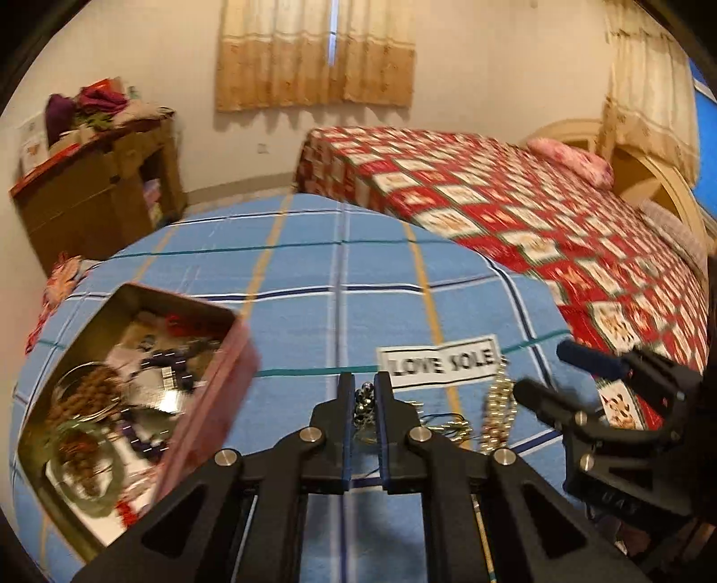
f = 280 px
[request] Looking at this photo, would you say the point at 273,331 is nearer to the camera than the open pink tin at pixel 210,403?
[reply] no
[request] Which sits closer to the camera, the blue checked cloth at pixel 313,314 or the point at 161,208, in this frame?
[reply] the blue checked cloth at pixel 313,314
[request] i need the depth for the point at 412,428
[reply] 8.8 cm
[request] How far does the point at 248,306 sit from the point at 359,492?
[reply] 17.2 cm
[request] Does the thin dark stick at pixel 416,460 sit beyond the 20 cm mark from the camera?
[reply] not in view
